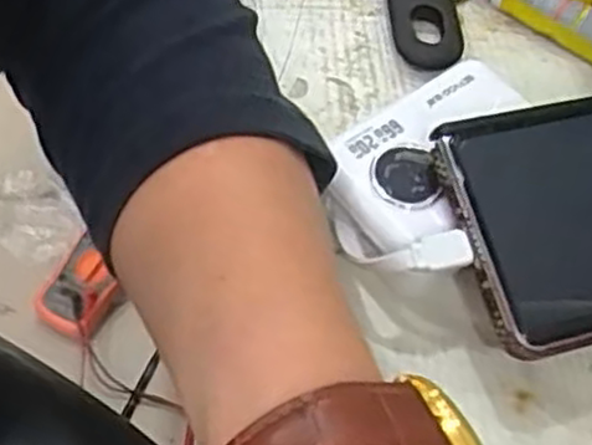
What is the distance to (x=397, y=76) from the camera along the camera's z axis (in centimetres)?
34.4

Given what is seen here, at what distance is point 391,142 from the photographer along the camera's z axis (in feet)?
0.96

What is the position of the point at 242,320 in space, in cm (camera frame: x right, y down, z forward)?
(-1.3, 2.2, 20.3)

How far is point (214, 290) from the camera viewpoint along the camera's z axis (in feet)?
0.69

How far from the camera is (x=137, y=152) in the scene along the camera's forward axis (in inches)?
9.55

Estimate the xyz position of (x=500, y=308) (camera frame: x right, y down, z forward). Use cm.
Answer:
(6.0, 2.5, 25.9)

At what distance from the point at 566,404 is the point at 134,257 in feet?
0.47

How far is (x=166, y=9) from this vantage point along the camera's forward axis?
0.872 ft

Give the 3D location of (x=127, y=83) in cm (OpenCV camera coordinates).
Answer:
(-5.0, -4.1, 24.8)

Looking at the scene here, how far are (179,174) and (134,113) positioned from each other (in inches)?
1.03

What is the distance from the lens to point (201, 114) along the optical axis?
23.9cm

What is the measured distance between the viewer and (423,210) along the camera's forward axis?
27.9cm

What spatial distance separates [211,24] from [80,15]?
41mm

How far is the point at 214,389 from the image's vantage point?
195 mm

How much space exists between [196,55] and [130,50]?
0.02 meters

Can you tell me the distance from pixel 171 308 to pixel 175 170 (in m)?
0.04

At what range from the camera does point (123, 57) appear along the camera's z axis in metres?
0.25

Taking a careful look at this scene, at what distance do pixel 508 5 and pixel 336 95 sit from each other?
0.08 m
